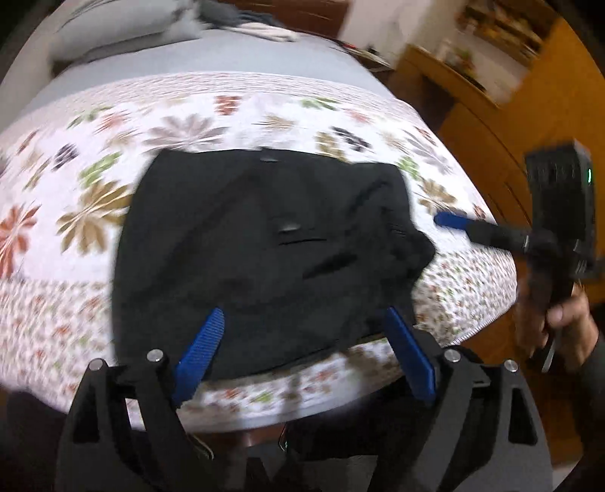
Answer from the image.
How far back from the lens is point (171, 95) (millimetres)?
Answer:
From the lens, point (171, 95) is about 414 millimetres away.
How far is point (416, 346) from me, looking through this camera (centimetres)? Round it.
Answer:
Relative to the camera, point (416, 346) sits at a depth of 9 centimetres.
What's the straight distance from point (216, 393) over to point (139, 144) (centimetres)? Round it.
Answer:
The straight-line distance between point (216, 393) and point (139, 144) is 41 centimetres.
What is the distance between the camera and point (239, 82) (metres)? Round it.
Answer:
Point (239, 82) sits 0.50 metres from the camera.
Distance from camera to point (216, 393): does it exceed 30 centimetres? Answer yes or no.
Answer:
No.
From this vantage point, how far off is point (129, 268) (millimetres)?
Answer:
The camera sees point (129, 268) at a depth of 188 millimetres.
